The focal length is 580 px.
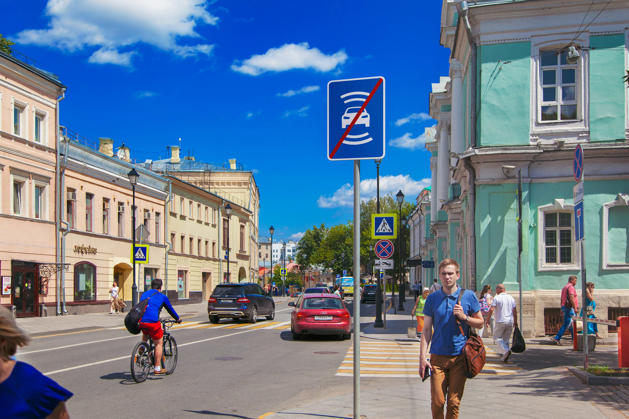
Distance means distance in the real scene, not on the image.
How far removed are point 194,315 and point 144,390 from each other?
2335 cm

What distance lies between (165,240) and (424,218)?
109 feet

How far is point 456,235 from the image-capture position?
96.6 feet

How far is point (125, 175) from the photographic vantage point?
36.6 meters

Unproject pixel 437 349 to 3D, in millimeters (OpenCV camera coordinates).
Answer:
(1212, 1386, 5707)

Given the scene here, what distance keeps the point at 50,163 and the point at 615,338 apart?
84.4 ft

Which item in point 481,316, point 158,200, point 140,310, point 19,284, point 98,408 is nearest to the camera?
point 481,316

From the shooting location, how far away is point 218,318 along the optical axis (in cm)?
2488

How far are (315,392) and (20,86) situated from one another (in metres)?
24.1

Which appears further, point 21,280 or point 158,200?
point 158,200

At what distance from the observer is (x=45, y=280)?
91.5 feet

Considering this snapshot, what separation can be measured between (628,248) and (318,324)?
396 inches

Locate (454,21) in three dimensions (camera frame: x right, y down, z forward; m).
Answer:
(6.23, -8.39, 25.73)

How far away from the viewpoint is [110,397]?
849cm

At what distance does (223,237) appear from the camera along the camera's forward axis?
58000mm

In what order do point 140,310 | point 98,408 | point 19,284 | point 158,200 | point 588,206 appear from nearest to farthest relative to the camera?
point 98,408, point 140,310, point 588,206, point 19,284, point 158,200

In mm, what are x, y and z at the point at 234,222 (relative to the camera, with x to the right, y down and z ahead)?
(-8559, 1354, 61469)

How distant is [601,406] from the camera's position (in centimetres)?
755

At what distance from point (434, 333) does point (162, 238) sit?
38878 mm

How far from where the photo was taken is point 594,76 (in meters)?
18.4

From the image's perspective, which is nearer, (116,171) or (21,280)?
(21,280)

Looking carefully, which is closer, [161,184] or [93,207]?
[93,207]

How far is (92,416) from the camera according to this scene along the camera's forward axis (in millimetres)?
7352
